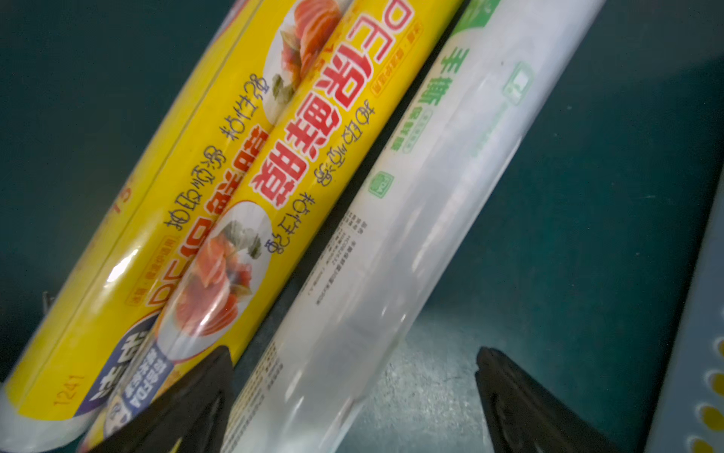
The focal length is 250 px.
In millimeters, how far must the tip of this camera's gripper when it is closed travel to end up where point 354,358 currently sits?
2

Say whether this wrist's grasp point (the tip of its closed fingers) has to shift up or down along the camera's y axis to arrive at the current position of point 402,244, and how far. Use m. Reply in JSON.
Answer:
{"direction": "up", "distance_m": 0.042}

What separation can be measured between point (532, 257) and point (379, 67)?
0.388 feet

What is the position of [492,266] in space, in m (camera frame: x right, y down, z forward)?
(0.072, 0.024, 0.136)

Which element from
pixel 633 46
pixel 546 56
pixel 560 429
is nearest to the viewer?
pixel 560 429

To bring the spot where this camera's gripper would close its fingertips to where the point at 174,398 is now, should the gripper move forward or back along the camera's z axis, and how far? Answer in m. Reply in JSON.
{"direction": "back", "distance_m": 0.028}

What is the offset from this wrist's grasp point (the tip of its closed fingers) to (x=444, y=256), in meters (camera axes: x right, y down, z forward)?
(0.033, -0.037, 0.003)

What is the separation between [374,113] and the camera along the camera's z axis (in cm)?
10.6

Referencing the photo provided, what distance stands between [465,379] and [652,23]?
0.659 ft

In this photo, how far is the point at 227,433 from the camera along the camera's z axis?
102 millimetres

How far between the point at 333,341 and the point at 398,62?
105 millimetres

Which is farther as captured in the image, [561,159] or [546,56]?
[561,159]

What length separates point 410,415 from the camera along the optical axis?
13.8 cm

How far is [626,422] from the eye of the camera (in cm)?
13.5

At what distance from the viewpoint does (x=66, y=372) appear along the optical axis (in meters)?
0.11

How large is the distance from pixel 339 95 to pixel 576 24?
0.09 meters

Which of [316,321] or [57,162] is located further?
[57,162]

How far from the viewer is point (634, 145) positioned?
13.3cm

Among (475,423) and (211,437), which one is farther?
(475,423)

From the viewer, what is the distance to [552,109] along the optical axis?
0.440 feet

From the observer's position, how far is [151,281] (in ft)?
0.36

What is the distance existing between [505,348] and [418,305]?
0.07m

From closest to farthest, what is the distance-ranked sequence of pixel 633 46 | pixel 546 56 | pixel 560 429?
pixel 560 429 < pixel 546 56 < pixel 633 46

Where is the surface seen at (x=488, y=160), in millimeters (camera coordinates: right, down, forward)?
(48, -20, 93)

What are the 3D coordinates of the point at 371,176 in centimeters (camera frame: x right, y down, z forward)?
(0.6, -1.6, 10.3)

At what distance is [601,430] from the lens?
0.443ft

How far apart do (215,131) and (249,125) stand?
0.044ft
